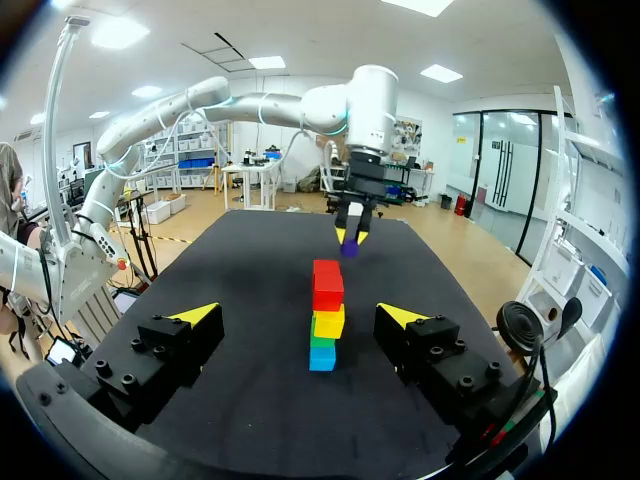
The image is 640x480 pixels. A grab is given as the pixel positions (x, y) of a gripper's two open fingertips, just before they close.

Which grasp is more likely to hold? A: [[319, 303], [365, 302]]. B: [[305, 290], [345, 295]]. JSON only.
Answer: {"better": "B", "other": "finger_hits_object"}

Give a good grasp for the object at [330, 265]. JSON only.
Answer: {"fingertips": [[303, 296], [347, 297]]}

